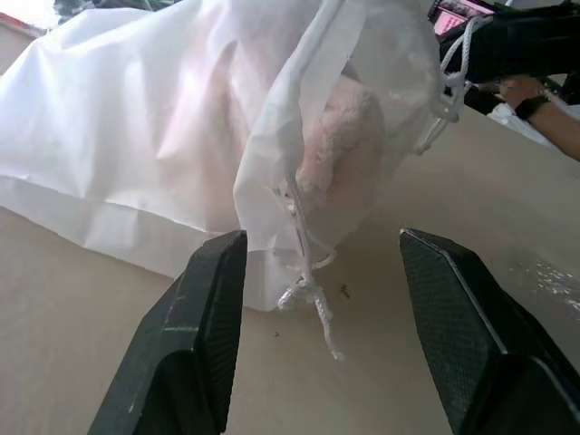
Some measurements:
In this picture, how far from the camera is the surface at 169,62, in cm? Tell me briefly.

I'd estimate 14.5cm.

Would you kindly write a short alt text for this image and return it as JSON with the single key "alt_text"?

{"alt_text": "Two black gripper fingers in front of a translucent white drawstring bag with something soft and pinkish inside."}

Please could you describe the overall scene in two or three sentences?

A translucent white bag with a knotted white cord lies in front of two black gripper fingers, and something fuzzy and pale pink shows through it. At the upper right there is some dark equipment, with part of a person's arm wearing a dark wristband nearby.

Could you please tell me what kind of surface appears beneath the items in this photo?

A plain, smooth, greyish-beige surface

